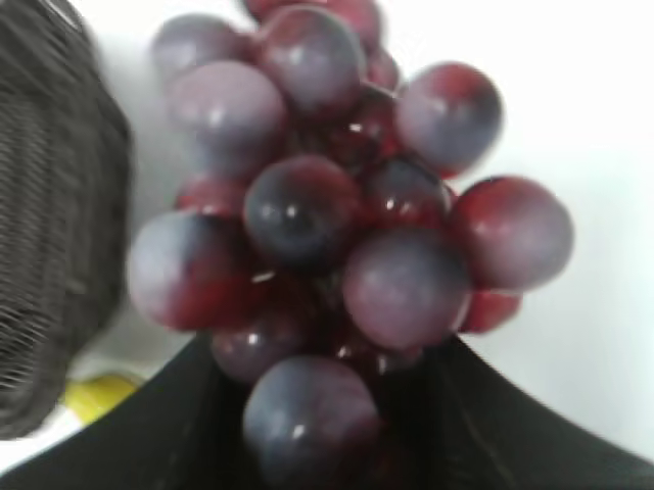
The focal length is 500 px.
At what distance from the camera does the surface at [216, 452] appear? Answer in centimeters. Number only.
7.9
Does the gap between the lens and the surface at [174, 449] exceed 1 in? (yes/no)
yes
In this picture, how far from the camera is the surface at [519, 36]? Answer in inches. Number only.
11.3
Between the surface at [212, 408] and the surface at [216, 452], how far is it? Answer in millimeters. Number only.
8
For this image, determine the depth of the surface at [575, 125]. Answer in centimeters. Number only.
28.7
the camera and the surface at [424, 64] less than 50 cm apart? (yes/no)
yes
